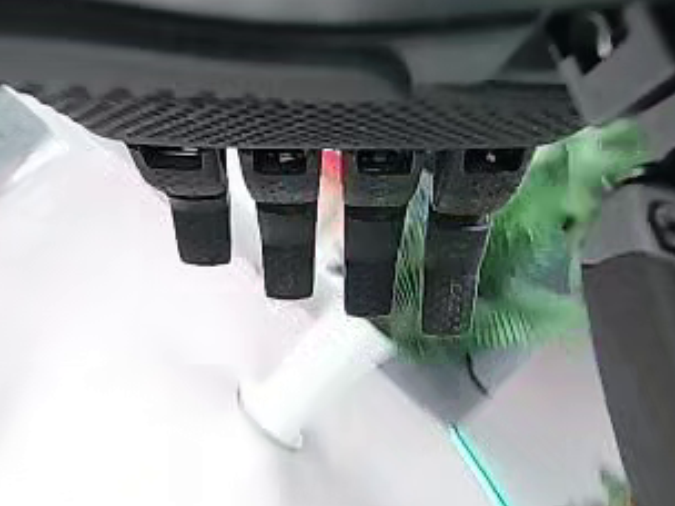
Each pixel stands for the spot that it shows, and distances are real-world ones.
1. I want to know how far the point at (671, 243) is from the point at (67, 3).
About 54 millimeters.
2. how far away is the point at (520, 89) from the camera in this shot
I'd say 66 millimeters.
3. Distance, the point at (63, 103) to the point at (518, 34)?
Roughly 42 millimeters.
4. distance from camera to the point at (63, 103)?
It's 67 millimeters away.
